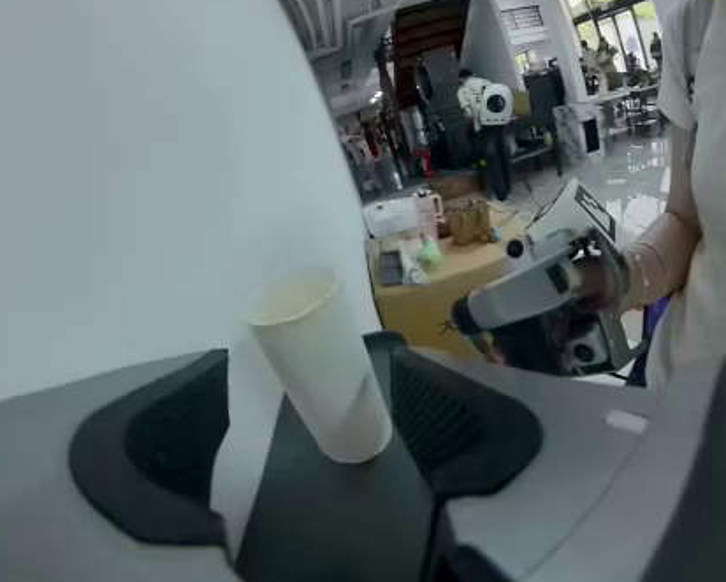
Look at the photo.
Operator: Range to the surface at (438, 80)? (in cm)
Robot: Approximately 298.7 cm
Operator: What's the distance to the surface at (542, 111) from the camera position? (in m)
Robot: Approximately 2.698 m
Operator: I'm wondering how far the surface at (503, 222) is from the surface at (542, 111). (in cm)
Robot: Approximately 283.0 cm
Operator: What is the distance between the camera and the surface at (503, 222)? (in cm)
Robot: Approximately 131.4 cm
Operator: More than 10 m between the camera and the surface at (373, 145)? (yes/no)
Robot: No
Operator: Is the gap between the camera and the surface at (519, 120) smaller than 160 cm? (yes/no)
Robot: No
